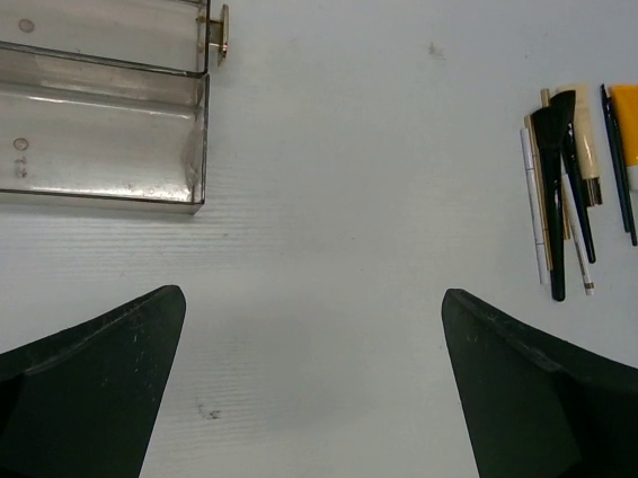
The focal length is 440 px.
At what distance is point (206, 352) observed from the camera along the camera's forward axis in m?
0.316

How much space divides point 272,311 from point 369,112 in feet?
0.599

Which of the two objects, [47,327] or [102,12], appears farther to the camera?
[102,12]

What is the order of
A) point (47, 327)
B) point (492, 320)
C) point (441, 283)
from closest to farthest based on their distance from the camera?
1. point (492, 320)
2. point (47, 327)
3. point (441, 283)

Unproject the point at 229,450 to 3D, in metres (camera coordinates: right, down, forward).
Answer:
(-0.065, 0.153, 0.316)

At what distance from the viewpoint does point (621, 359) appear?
0.449 metres

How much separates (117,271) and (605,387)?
0.297 metres

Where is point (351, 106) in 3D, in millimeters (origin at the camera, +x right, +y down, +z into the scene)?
(27, -109, 365)

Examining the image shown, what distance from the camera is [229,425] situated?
1.043 ft

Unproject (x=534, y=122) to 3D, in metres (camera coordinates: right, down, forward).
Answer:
(0.209, -0.113, 0.421)

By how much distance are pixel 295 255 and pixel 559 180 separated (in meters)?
0.274

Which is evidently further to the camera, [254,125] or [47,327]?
[254,125]

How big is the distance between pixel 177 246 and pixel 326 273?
0.114 metres

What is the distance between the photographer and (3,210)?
28.2 cm

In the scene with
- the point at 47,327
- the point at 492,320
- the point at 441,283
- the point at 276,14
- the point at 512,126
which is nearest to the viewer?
the point at 492,320

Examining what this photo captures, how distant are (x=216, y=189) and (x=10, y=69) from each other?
0.461ft

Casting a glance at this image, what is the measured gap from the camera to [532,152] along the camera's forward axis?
0.421 meters

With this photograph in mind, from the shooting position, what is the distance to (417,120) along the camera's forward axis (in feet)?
1.264

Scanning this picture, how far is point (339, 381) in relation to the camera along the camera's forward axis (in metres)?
0.347

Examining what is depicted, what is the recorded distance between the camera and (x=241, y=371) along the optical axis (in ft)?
1.060

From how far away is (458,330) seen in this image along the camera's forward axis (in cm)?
13.2

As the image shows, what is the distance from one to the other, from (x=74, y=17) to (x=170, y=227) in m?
0.155

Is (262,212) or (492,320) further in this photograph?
(262,212)
